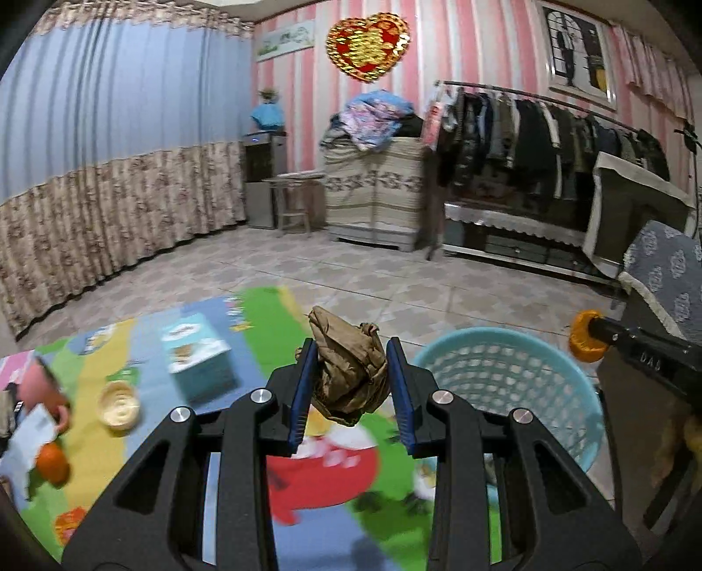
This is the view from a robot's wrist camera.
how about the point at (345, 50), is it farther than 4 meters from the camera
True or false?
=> false
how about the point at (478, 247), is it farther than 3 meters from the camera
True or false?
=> false
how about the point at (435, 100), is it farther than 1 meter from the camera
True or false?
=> true
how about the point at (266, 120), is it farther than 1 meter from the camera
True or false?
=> true
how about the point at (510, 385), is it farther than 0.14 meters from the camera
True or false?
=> true
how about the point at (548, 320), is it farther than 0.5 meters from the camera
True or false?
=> true
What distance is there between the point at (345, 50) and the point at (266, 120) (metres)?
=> approx. 1.07 meters
